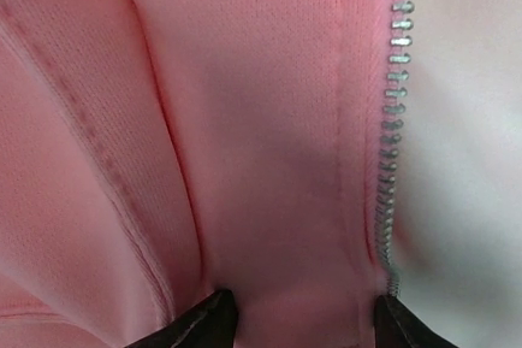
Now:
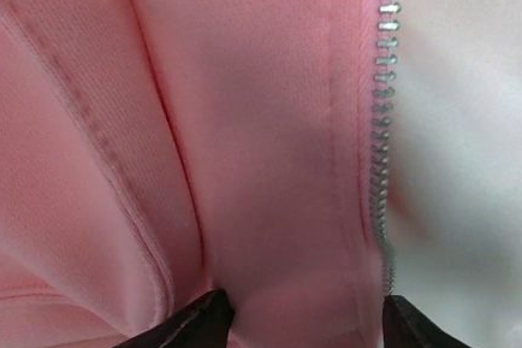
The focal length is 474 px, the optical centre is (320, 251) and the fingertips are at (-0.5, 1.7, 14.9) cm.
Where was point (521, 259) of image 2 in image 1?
[519, 291]
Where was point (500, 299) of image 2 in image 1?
[499, 330]
